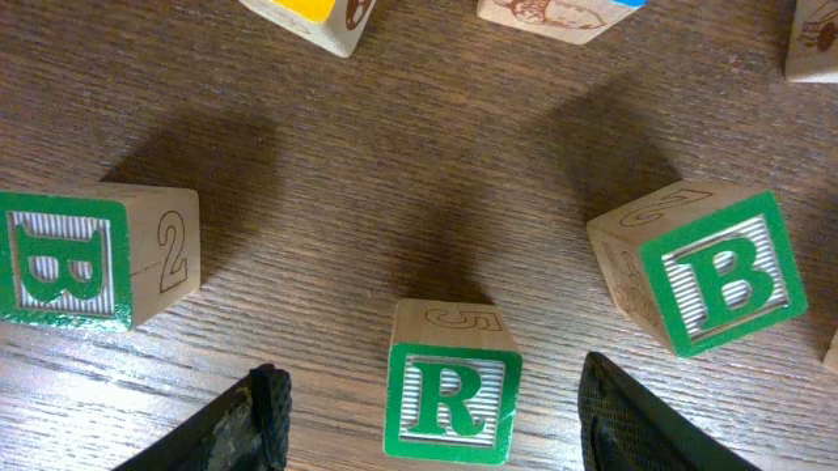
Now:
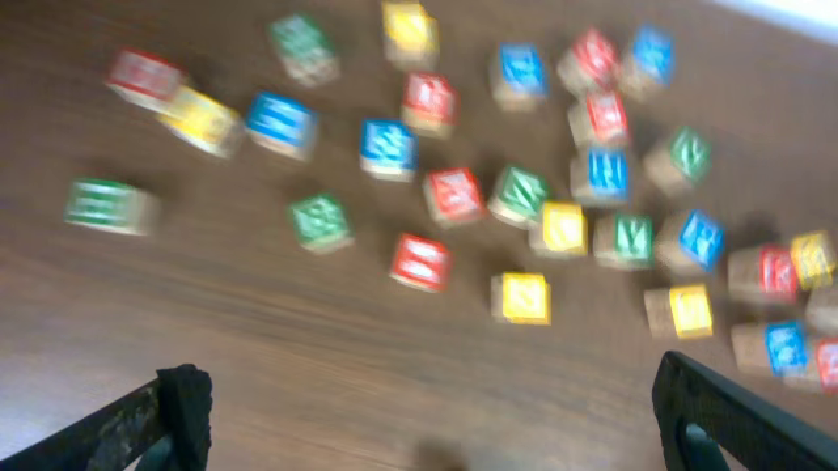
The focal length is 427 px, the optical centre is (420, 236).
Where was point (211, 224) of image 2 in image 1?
[343, 257]
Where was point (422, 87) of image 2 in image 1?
out of view
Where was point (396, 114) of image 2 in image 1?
out of view
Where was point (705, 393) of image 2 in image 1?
on the gripper
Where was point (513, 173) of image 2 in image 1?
out of view
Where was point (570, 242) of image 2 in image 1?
out of view
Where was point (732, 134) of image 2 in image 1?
out of view
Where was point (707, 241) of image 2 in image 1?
out of view
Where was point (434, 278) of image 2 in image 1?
out of view
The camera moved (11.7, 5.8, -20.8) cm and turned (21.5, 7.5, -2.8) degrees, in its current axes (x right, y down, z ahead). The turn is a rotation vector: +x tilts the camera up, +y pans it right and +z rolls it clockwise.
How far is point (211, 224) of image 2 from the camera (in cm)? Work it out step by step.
Same point in image 1: (343, 257)
Lens distortion: small
Corrected for the turn = (343, 257) rotated by (-21.5, -7.5, 2.8) degrees = (267, 427)
Disparity in y = 427 - 224 = 203 px
Pixels from centre = 427 - 236 = 191 px
Depth = (focal length · move down - pixels from centre · move ahead) / disparity = (427 · 5.8 - 191 · (-20.8)) / 203 = (2476.6 - (-3972.8)) / 203 = 6449.4 / 203 = 31.8 cm
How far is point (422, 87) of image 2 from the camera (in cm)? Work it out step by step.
Same point in image 1: out of view, so can't triangulate
Estimated depth ≈ 32.3 cm
